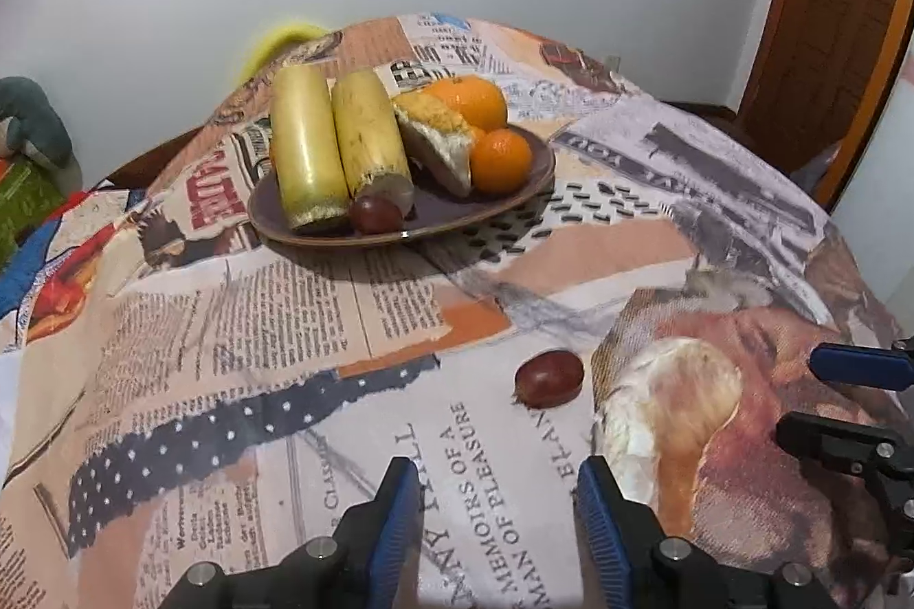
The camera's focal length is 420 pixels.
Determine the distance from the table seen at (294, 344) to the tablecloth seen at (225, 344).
approx 3.5cm

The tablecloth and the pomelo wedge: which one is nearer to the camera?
The nearer one is the pomelo wedge.

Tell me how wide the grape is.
2.7cm wide.

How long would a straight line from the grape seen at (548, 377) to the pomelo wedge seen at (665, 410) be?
About 4.4cm, straight-line.

